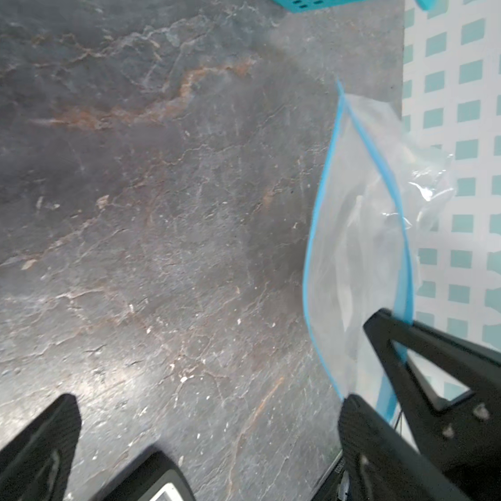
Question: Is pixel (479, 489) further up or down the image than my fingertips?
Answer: down

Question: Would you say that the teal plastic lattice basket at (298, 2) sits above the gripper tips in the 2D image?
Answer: yes

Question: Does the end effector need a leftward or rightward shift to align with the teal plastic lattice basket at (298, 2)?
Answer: right

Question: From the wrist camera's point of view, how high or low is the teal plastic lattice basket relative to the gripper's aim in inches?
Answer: 5.7 inches up

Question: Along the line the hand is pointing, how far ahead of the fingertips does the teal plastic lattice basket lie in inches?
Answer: 9.7 inches

